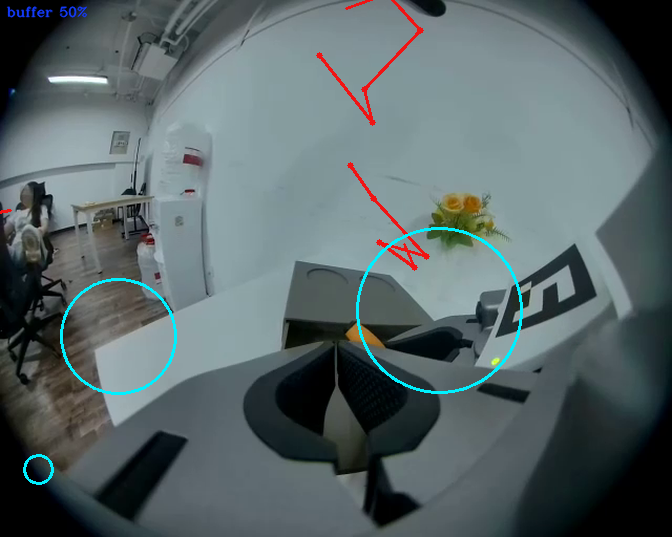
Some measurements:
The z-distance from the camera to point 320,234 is 55.1 cm.
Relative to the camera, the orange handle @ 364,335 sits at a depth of 16.2 cm.
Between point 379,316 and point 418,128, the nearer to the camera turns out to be point 379,316.
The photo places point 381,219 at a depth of 45.9 cm.
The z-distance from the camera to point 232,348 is 16.1 cm.
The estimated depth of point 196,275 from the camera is 92.7 cm.
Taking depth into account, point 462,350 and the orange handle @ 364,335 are 9.5 cm apart.
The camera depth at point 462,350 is 9.8 cm.
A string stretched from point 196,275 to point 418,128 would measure 144.8 cm.
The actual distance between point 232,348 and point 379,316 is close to 19.9 cm.
